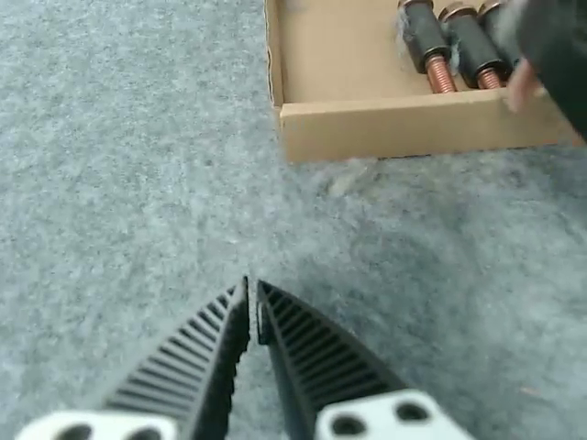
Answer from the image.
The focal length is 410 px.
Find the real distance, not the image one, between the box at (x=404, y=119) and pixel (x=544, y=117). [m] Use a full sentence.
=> The distance separating the box at (x=404, y=119) and pixel (x=544, y=117) is roughly 0.060m.
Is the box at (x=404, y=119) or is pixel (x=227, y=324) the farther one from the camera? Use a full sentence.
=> Of the box at (x=404, y=119) and pixel (x=227, y=324), the one farther from the camera is the box at (x=404, y=119).
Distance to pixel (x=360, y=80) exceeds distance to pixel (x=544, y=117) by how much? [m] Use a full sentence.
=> Seen from the camera, pixel (x=360, y=80) lies further off than pixel (x=544, y=117) by about 0.045m.
